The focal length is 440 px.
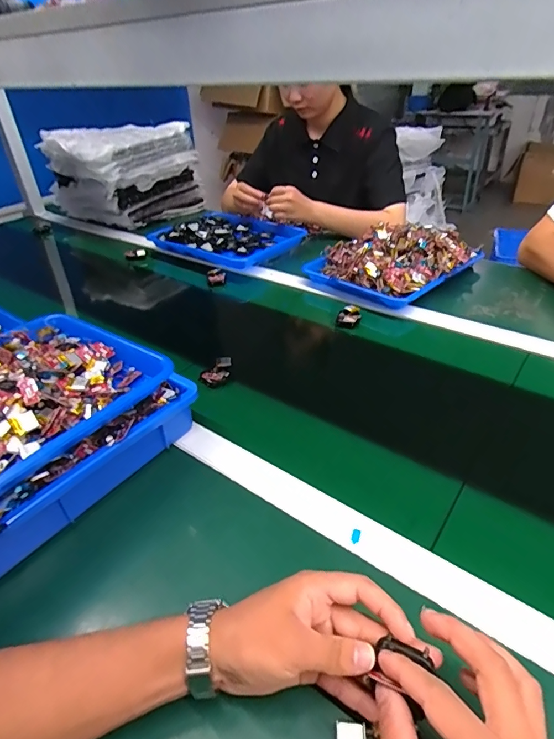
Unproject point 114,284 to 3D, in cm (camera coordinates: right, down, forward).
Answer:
(-52.8, -27.8, 143.6)

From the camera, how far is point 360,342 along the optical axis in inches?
51.76

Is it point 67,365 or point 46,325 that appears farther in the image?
point 46,325

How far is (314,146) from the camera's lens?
3.670 feet

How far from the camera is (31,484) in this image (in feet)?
1.343

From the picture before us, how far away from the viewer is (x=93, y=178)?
1099mm

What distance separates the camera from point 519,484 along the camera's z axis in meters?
1.022

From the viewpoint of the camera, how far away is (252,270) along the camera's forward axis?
0.913 m

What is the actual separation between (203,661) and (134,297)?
3.476 feet

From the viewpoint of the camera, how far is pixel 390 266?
0.799 meters

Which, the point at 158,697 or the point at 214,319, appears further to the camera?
the point at 214,319

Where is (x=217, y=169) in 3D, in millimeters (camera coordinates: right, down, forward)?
(-327, -1100, 2430)

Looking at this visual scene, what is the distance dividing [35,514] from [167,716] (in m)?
0.199

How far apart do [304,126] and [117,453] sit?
0.980 meters

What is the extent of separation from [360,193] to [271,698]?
1.047 m

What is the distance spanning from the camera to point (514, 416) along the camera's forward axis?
105.2 centimetres

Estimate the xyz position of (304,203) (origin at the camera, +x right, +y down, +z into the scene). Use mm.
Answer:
(63, -375, 997)

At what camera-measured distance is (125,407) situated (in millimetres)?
447

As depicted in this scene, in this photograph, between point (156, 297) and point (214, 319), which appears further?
point (214, 319)

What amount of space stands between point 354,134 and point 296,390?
753mm

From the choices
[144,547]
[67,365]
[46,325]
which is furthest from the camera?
[46,325]

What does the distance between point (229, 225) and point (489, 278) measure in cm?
61.4

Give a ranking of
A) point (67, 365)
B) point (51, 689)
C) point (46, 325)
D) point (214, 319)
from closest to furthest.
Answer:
point (51, 689) < point (67, 365) < point (46, 325) < point (214, 319)
